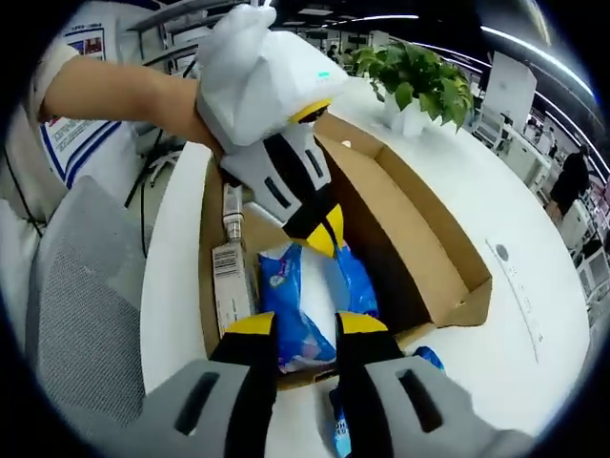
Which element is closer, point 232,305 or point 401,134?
point 232,305

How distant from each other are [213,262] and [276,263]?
5.9 cm

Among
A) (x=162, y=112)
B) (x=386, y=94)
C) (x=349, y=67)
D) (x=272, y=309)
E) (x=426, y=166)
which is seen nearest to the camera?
(x=162, y=112)

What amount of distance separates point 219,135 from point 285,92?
0.05 metres

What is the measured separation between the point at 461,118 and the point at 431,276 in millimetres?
488

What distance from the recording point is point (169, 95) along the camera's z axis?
3.86 inches

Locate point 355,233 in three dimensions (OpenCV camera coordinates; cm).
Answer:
(5.3, 0.8, 20.7)

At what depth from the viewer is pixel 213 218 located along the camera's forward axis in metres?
0.21

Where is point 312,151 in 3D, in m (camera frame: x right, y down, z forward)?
(0.005, -0.061, 0.157)

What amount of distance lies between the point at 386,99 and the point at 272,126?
22.73 inches

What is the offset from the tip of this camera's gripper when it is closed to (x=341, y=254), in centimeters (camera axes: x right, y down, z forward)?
(2.3, -2.8, 5.9)

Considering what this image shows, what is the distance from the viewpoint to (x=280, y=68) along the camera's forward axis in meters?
0.07

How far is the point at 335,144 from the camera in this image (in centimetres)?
29.0

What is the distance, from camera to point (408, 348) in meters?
0.17

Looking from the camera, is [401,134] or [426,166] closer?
[426,166]

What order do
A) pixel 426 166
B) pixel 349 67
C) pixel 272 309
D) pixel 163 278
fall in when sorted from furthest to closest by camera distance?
pixel 349 67 > pixel 426 166 > pixel 163 278 > pixel 272 309

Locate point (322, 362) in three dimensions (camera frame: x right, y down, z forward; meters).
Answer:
(0.013, 0.103, 0.126)

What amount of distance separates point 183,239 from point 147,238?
8.9 cm

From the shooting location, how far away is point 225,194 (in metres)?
0.27

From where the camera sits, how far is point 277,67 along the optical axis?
0.07m

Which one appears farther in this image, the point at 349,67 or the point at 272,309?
the point at 349,67

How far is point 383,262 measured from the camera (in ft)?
0.54

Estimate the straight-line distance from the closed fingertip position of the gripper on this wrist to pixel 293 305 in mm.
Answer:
30

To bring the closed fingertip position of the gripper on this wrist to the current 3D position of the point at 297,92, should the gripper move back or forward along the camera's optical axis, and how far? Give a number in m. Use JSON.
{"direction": "back", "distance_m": 0.055}

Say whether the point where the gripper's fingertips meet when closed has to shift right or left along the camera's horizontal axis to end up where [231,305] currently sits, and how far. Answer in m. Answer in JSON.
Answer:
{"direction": "left", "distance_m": 0.071}

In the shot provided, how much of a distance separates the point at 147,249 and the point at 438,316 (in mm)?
397

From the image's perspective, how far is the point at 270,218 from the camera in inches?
5.61
